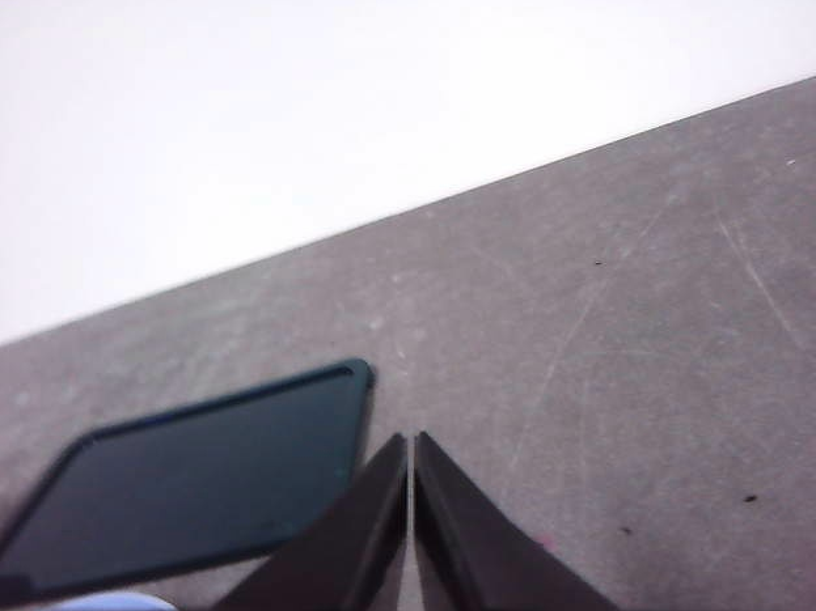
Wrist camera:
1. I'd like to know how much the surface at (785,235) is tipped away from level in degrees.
0 degrees
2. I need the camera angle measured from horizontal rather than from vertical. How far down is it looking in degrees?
26 degrees
